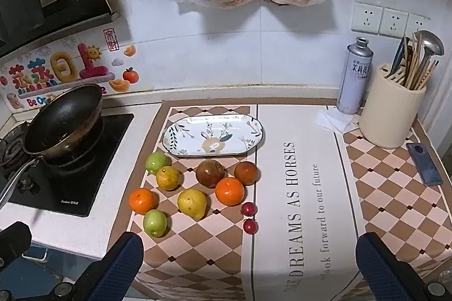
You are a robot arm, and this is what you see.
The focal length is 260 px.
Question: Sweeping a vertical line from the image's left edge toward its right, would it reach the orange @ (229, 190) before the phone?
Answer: yes

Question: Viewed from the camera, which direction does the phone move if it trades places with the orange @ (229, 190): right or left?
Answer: left

